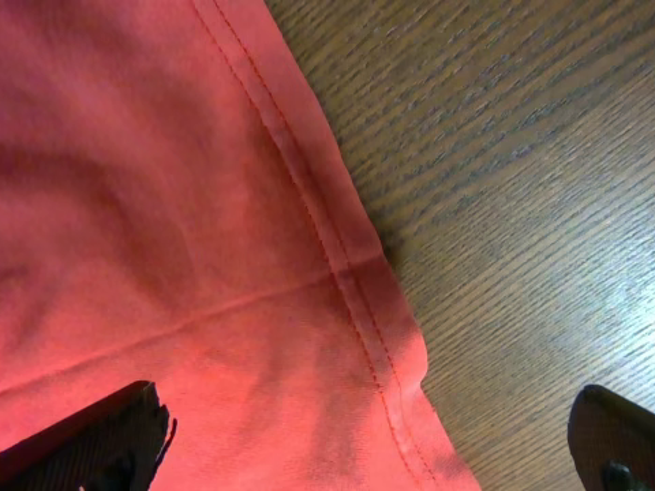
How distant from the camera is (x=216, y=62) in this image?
13.8 cm

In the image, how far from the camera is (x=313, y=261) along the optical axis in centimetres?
14.8

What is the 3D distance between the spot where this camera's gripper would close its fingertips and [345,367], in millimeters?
62

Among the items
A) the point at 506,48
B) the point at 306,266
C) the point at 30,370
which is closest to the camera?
the point at 506,48

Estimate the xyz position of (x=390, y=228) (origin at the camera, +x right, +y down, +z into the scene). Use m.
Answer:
(0.021, -0.006, 0.143)

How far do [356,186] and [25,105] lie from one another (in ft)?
0.360

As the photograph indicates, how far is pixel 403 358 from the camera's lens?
152 mm

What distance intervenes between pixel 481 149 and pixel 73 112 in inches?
5.13

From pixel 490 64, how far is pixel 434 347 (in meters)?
0.092

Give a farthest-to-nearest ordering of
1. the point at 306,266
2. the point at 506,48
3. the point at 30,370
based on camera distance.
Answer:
the point at 30,370 > the point at 306,266 > the point at 506,48

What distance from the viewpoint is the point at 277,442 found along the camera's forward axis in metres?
0.167

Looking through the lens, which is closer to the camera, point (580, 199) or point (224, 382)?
point (580, 199)

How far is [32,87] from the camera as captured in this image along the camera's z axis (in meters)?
0.148

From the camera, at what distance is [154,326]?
16.2 centimetres

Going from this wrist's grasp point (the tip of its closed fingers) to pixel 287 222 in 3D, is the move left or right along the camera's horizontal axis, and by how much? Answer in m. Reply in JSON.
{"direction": "left", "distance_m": 0.021}

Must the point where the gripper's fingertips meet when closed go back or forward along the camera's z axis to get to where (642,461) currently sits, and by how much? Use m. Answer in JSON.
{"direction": "back", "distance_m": 0.027}

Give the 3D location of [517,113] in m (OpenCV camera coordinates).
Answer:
(0.058, -0.040, 0.129)

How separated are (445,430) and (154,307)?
0.113m

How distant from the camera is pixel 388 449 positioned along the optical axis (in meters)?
0.162

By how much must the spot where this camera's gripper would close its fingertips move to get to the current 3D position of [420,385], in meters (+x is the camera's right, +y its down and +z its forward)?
(0.025, 0.015, 0.060)

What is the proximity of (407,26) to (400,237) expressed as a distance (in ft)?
0.209

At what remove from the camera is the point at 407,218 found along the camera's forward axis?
0.463ft

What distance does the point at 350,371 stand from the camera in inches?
6.14

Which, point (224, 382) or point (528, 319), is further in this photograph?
point (224, 382)

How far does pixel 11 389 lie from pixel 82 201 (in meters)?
0.082

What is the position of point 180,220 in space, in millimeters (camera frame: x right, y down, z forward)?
(-48, -8, 152)

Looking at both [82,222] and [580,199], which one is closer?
[580,199]
